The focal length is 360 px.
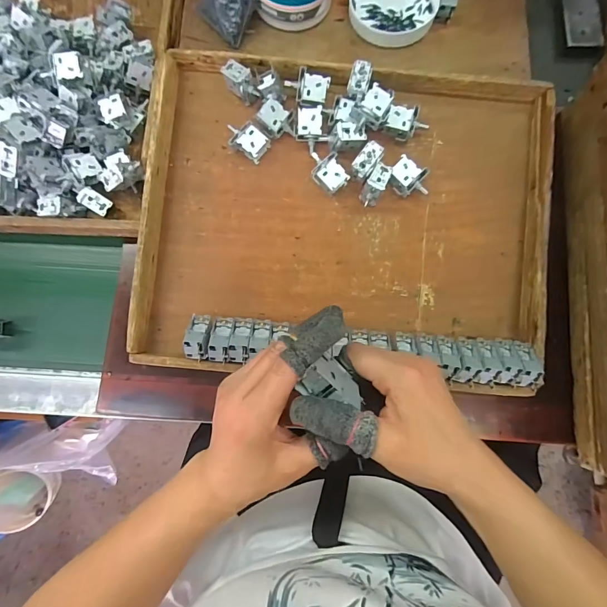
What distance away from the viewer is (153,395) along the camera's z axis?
471 millimetres

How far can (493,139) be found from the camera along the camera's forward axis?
1.605 feet

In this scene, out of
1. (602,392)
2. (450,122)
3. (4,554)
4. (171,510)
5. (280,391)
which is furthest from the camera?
(4,554)

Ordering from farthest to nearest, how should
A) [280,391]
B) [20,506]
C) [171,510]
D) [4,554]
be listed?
[4,554] → [20,506] → [171,510] → [280,391]

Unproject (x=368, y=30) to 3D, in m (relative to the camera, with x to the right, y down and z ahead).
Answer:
(0.089, -0.377, 0.501)

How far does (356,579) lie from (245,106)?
51.0 cm

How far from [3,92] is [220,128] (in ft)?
0.866

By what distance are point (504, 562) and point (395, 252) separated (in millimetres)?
332

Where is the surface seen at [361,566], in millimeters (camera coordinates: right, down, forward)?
(40, 181, 250)

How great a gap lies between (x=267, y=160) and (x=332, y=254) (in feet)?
0.492

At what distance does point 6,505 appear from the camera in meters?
0.727

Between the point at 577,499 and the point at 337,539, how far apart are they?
3.975 ft

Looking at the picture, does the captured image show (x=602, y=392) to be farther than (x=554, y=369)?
No

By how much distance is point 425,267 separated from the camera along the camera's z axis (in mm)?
474

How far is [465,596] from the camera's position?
0.236 meters

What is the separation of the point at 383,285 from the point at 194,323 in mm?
243

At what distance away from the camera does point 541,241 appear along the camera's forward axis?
0.453 m

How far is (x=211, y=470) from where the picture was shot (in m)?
0.268

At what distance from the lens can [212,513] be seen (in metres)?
0.274

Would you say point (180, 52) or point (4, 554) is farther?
point (4, 554)

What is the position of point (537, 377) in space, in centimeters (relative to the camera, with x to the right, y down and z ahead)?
(26.9, 8.6, 41.8)

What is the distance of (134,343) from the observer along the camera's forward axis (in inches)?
17.24

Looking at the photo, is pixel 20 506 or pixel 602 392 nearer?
pixel 602 392
